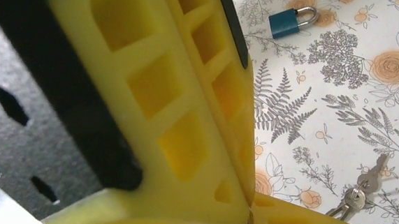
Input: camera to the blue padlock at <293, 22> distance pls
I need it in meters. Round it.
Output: roughly 0.35 meters
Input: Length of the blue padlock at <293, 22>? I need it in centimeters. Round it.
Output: roughly 6 centimeters
